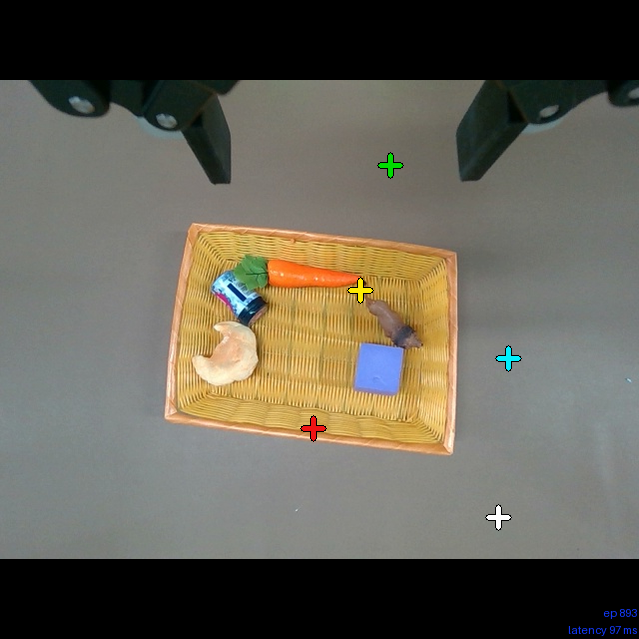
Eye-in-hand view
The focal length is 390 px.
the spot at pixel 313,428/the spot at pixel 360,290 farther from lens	The spot at pixel 360,290.
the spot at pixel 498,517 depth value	55.1 cm.
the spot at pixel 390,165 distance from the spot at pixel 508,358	35.8 cm.
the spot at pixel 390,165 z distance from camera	62.8 cm.
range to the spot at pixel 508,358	58.3 cm.
